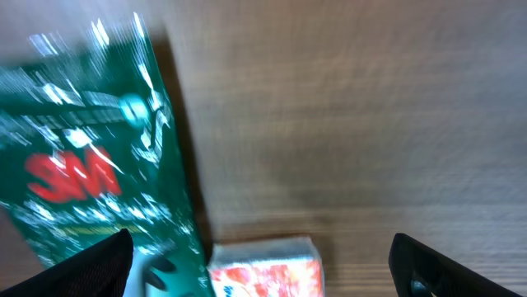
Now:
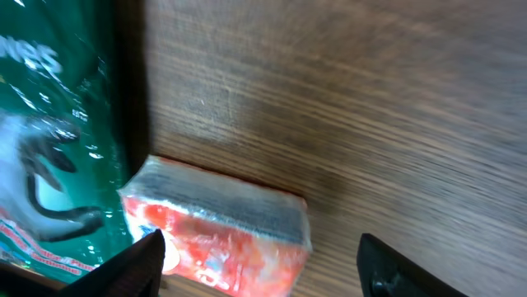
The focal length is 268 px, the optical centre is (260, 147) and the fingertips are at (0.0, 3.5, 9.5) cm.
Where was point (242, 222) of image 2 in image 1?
[279, 257]
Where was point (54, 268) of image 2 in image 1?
out of view
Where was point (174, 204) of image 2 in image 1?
[240, 263]
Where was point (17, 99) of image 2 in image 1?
[144, 236]
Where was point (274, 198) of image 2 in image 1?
[291, 240]
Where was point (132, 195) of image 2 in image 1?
[215, 267]
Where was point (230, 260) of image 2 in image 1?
[281, 286]
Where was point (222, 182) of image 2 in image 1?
[260, 244]
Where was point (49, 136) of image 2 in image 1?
[159, 254]
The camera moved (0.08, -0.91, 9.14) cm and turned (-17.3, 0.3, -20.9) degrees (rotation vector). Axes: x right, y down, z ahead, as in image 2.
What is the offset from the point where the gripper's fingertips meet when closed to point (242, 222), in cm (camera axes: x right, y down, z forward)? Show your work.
Match in image 1: (279, 257)
Lens distortion: small
With the camera's turn undone = (279, 257) rotated by (17.3, -0.3, 20.9) degrees = (253, 171)
Disparity in y = 171 − 222 = -51 px
Pixels from centre = 171 − 147 = 24 px
Depth = (focal length × move down − pixels from centre × move ahead) / disparity = (268 × (-0.91) − 24 × 9.14) / (-51) = (-243.88 − 219.36) / (-51) = -463.24 / (-51) = 9.1 cm
Right of the camera = (x − centre x) × depth / focal length = (242 − 260) × 9.1 / 268 = -0.6 cm
Down from the camera = (y − centre y) × depth / focal length = (222 − 147) × 9.1 / 268 = 2.5 cm
Offset = (right, down, depth) − fingertips = (-0.6, 2.5, 9.1) − (0.0, 3.5, 9.5) = (-0.6, -1.0, -0.4) cm
Would the fingertips close on that exact spot? maybe
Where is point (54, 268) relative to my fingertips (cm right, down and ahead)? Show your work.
Match in image 1: out of view, so can't triangulate
Depth ≈ 16.9 cm
Right of the camera ≈ -13.2 cm
Down from the camera ≈ 7.7 cm
Offset = (right, down, depth) − fingertips = (-13.2, 7.7, 16.9) − (0.0, 3.5, 9.5) = (-13.2, 4.2, 7.4) cm
Would the fingertips close on that exact spot? no
